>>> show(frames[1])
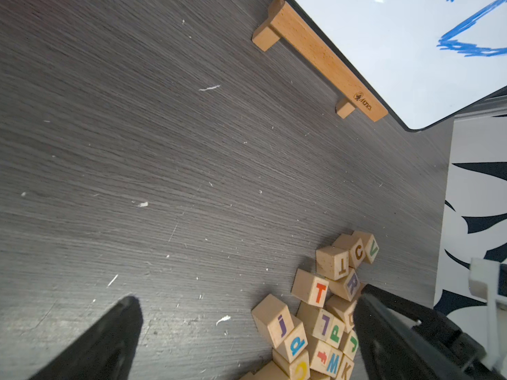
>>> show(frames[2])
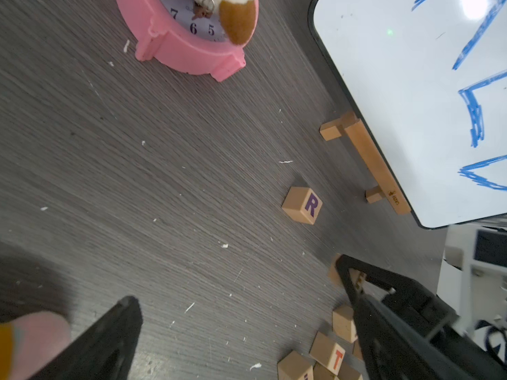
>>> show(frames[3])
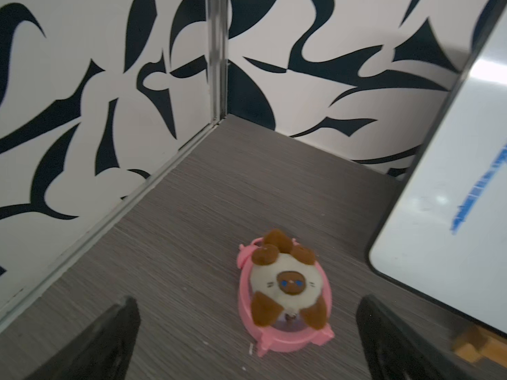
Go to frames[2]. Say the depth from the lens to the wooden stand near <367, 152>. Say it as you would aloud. Twenty-nine centimetres.
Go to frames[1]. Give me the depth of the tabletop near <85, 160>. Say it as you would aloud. Sixteen centimetres.
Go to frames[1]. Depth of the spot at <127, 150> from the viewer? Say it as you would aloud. Eighteen centimetres.
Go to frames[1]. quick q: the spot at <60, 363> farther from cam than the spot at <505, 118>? No.
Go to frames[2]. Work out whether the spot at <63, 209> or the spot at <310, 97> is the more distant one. The spot at <310, 97>.
